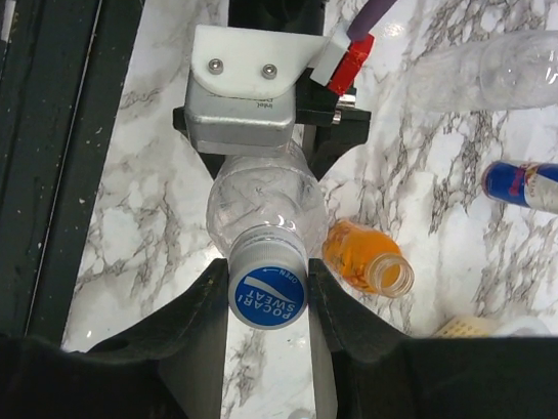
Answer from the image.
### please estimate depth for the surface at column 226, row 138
Roughly 15.8 cm from the viewpoint.

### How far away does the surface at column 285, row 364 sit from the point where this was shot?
The depth is 47.8 cm.

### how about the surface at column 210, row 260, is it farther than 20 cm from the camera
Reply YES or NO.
YES

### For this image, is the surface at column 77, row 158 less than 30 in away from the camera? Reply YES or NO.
YES

